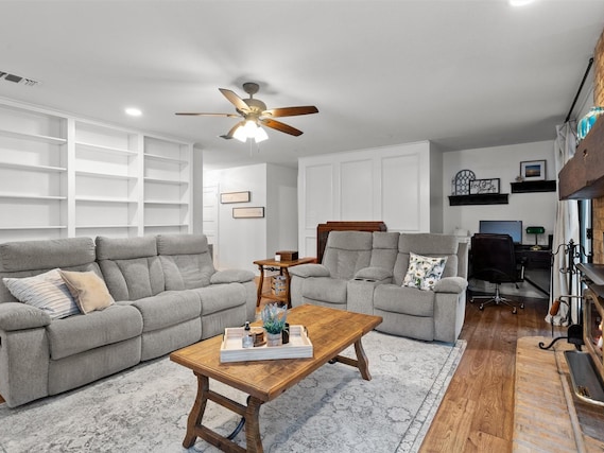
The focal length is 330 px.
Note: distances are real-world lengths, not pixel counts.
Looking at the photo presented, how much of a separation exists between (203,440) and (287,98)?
2867 millimetres

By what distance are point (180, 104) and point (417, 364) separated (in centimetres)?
334

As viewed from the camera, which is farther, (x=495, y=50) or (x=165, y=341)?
(x=165, y=341)

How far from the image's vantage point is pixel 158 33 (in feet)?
7.04

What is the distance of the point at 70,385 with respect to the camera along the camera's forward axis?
2.30m

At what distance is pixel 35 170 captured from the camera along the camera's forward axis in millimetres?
3609

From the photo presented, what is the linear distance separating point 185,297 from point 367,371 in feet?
5.68

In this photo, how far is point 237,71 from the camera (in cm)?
269

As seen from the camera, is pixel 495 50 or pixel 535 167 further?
pixel 535 167

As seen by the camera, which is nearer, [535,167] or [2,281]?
[2,281]

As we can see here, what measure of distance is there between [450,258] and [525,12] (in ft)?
7.84

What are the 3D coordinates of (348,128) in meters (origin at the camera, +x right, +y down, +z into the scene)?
(0.61, -1.28, 4.41)

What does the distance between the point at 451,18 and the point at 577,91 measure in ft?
6.60

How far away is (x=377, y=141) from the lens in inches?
203

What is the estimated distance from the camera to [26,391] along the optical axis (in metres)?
2.10

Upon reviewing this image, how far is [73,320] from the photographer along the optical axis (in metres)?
2.34

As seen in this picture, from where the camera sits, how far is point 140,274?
338 cm

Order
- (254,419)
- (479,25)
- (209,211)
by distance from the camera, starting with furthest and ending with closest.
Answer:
(209,211) → (479,25) → (254,419)

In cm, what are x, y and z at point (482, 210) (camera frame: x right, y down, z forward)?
(300, -27, 561)

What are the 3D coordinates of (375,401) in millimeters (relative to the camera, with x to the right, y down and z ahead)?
(484, 1158, 2222)

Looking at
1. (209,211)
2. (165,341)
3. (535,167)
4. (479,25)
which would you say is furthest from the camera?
(209,211)

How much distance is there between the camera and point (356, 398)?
226cm

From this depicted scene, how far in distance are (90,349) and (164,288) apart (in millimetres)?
1165
